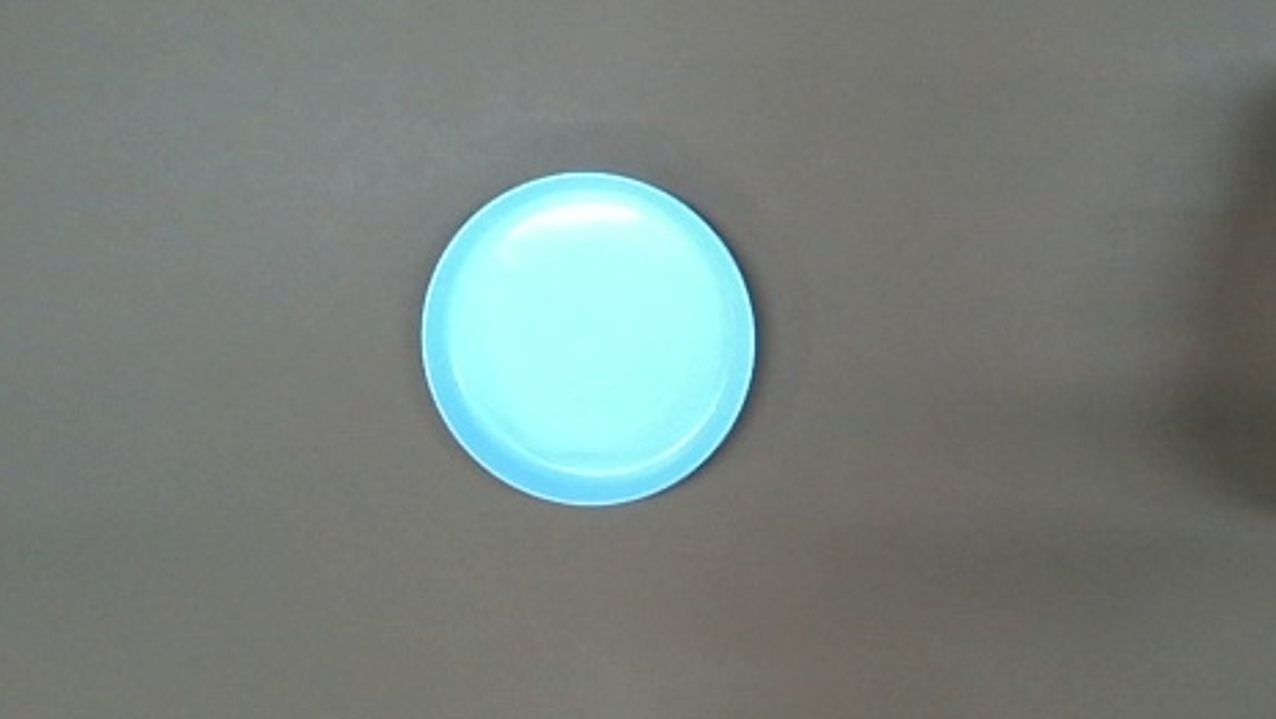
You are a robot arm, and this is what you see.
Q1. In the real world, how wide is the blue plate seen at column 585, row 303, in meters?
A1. 0.184 m or so.

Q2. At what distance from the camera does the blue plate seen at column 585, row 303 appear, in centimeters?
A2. The depth is 60.3 cm.

